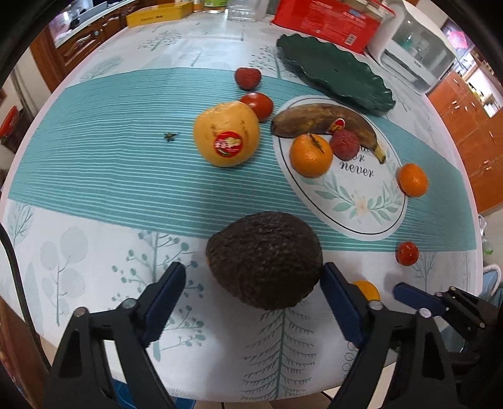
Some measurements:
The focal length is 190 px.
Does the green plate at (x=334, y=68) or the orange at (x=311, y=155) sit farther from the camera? The green plate.
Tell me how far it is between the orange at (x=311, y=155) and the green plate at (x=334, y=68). About 27.2 centimetres.
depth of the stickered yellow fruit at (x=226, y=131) About 12.2 centimetres.
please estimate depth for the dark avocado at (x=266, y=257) About 9.3 centimetres.
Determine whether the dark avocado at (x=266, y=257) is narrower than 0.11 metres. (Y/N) Y.
